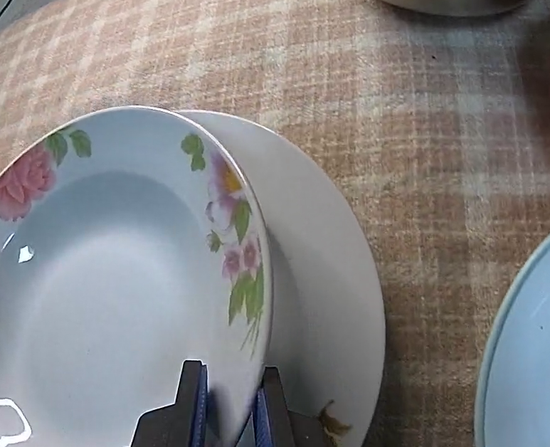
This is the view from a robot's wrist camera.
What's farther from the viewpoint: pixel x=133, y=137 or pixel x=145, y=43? Pixel x=145, y=43 is more distant.
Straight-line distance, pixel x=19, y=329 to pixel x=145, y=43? They're about 19.1 cm apart.
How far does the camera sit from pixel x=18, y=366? It's about 16.6 cm away.
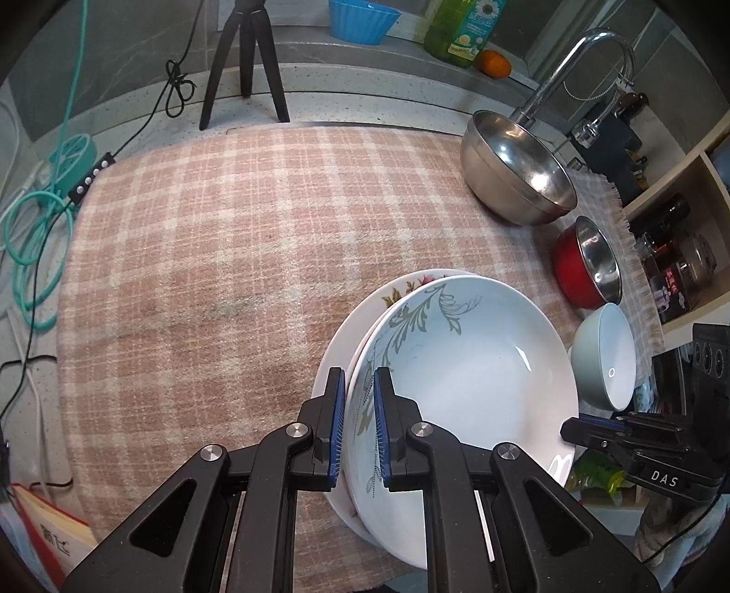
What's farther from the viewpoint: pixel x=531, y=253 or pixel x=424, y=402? Pixel x=531, y=253 is more distant.
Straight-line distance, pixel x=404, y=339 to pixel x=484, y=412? They're about 8.1 cm apart.
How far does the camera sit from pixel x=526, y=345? It's about 17.9 cm away.
